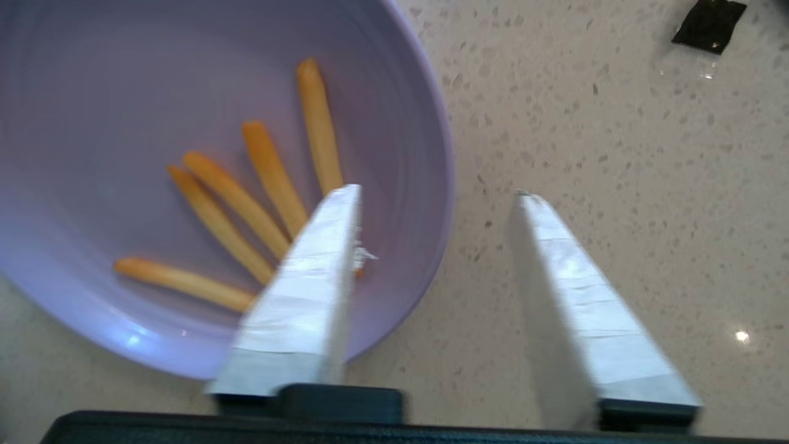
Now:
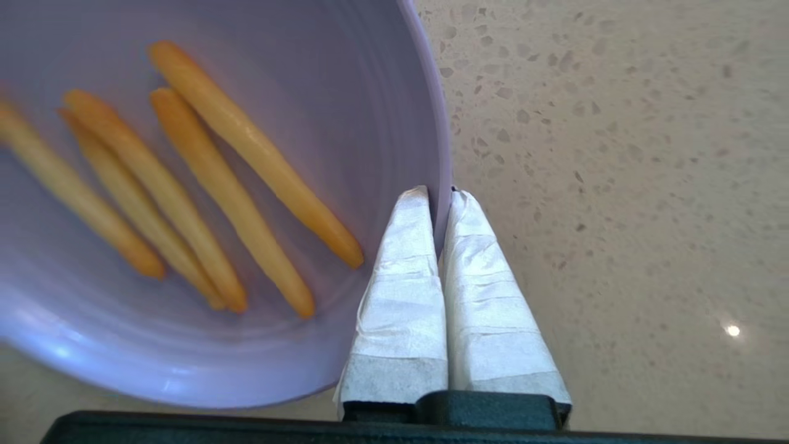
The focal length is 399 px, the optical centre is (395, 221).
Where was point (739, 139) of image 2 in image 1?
[615, 146]
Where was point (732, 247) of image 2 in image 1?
[625, 241]
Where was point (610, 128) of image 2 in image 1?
[502, 138]
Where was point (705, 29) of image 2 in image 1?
[571, 55]
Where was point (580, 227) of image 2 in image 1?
[488, 223]
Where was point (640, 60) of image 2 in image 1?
[520, 80]
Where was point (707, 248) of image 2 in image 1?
[603, 243]
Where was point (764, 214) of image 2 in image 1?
[647, 212]
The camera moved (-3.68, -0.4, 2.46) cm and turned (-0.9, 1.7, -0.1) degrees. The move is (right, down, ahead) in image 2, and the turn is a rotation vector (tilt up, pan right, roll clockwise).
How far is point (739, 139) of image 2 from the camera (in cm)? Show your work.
In image 1: (615, 146)
Lens distortion: small
Corrected for the turn = (615, 146) rotated by (0.9, -1.7, 0.1) degrees = (601, 141)
Parallax in x = 601 - 739 = -138 px
Pixels from centre = 601 - 395 = 206 px
Depth = (focal length · move right - pixels from centre · move ahead) / parallax = (399 · (-3.68) - 206 · 2.46) / (-138) = (-1468.32 - 506.76) / (-138) = -1975.08 / (-138) = 14.3 cm
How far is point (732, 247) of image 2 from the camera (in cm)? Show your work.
In image 1: (625, 241)
Lens distortion: small
Corrected for the turn = (625, 241) rotated by (0.9, -1.7, 0.1) degrees = (609, 235)
Parallax in x = 609 - 732 = -123 px
Pixels from centre = 609 - 395 = 214 px
Depth = (focal length · move right - pixels from centre · move ahead) / parallax = (399 · (-3.68) - 214 · 2.46) / (-123) = (-1468.32 - 526.44) / (-123) = -1994.76 / (-123) = 16.2 cm
